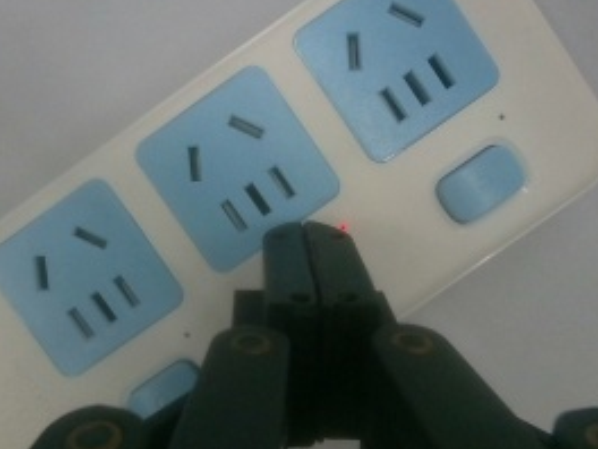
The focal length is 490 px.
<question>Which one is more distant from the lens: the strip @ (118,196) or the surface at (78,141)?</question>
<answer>The surface at (78,141).</answer>
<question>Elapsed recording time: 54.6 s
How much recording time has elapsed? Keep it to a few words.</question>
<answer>54.6 seconds</answer>
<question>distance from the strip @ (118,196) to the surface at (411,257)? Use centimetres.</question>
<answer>~6.6 centimetres.</answer>
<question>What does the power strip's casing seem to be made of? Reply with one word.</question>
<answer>Plastic</answer>
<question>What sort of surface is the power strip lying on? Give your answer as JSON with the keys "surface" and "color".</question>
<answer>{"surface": "plain, smooth surface", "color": "grey"}</answer>
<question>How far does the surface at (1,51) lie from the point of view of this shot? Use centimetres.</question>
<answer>~13.0 centimetres.</answer>
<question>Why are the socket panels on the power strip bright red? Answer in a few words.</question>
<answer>They're light blue, not red.</answer>
